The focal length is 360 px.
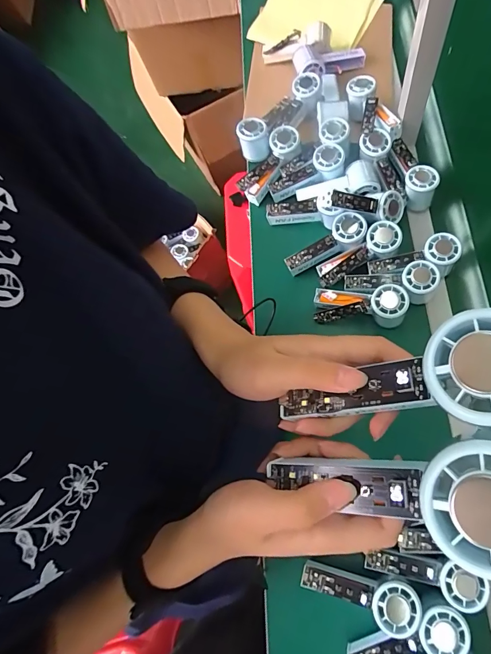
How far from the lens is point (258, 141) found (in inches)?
27.45

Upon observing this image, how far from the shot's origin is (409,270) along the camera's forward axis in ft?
1.775

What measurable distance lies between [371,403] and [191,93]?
53.37 inches

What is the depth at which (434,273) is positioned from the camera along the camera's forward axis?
0.525 metres

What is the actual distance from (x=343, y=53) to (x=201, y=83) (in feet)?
2.146

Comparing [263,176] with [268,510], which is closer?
[268,510]

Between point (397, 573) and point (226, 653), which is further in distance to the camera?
point (226, 653)

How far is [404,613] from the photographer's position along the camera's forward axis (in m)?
0.408

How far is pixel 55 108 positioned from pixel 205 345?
0.163 metres

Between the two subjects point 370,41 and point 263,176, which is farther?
point 370,41

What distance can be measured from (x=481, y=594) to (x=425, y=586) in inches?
2.60

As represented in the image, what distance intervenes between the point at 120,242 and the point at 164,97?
124.3 centimetres

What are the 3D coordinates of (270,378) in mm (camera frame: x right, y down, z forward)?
(19, 31, 218)

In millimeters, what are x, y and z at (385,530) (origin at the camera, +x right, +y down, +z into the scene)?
(83, 119, 198)

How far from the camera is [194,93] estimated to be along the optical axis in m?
1.255

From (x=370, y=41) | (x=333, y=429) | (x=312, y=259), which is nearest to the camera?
(x=333, y=429)

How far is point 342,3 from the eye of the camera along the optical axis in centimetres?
85.4

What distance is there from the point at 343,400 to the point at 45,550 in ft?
0.594

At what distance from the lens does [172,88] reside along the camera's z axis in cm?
125.9

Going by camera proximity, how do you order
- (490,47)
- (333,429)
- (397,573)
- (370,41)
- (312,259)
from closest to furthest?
(333,429) → (397,573) → (312,259) → (370,41) → (490,47)

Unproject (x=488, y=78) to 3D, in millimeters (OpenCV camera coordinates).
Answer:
(702, -710, 915)

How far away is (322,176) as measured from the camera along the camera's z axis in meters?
0.647

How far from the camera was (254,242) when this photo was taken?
2.365 feet
